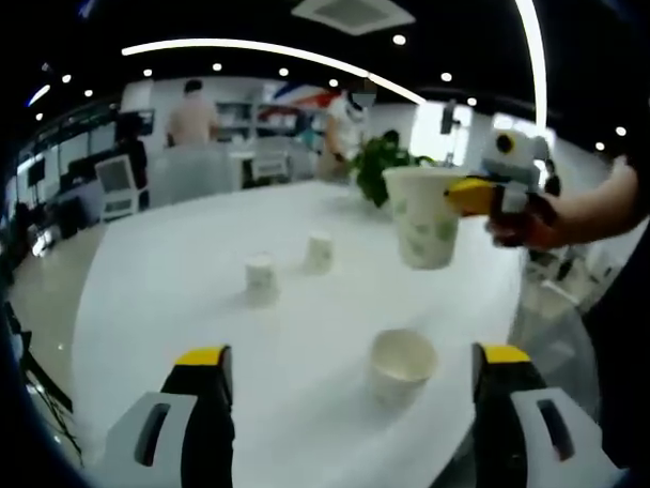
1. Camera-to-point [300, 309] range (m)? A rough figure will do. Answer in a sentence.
It's roughly 0.40 meters from the lens.
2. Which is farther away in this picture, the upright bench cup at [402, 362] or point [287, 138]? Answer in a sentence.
Point [287, 138], it's more distant.
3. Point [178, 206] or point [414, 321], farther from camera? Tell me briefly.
Point [178, 206], by depth.
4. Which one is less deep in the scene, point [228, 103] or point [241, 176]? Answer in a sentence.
Point [241, 176] is closer to the camera.
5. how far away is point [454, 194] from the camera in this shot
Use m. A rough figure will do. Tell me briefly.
0.14 meters or so.
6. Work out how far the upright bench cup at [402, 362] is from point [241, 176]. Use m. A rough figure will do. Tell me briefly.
About 2.92 meters, straight-line.
